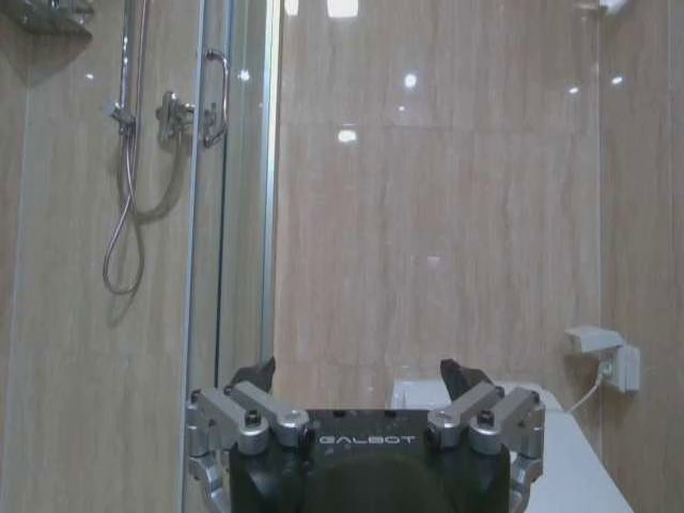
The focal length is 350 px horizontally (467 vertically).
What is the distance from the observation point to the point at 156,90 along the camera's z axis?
42.87 inches

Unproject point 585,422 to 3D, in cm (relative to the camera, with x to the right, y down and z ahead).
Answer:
(69.7, 34.6, 100.8)

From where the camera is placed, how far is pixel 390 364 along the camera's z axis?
1.050m

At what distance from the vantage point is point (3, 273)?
1.023 m

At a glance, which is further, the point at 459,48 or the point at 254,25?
the point at 459,48

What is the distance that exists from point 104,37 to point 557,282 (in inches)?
60.59

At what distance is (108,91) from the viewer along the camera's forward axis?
1.099 m

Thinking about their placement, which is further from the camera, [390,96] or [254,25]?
[390,96]

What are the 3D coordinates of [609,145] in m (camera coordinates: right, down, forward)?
(0.778, -0.263, 1.017)

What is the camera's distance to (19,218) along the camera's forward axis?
42.33 inches

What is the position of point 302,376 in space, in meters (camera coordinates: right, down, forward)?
(-0.131, 0.256, 1.055)

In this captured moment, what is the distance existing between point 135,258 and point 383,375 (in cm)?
80.8

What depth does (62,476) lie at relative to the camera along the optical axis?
1034 millimetres

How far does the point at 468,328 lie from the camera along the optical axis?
3.433ft

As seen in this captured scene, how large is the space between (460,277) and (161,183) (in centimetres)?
94.2

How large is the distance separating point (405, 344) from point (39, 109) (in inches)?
50.50

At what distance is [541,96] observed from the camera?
42.81 inches

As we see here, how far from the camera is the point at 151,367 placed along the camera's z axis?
104.8 cm

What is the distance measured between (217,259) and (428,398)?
518mm

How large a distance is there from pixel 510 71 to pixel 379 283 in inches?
26.03
